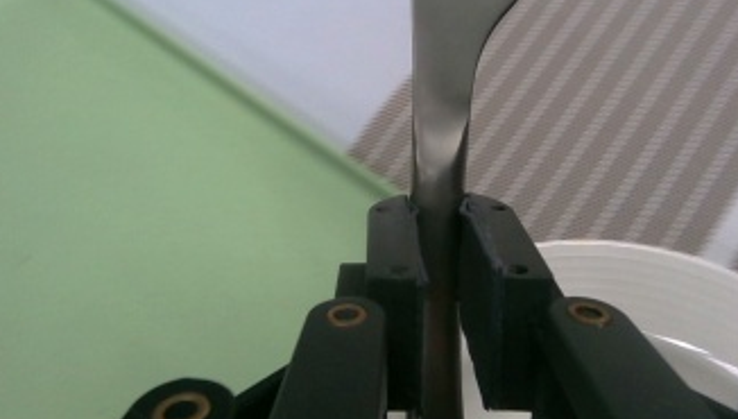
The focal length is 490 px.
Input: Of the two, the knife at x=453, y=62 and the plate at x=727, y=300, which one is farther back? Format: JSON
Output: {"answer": "plate"}
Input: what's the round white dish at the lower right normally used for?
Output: It's normally used for holding or serving food.
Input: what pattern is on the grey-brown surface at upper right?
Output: Diagonal woven stripes
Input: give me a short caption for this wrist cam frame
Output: Gripper holding a metal utensil
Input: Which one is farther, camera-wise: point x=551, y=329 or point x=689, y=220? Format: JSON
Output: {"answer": "point x=689, y=220"}
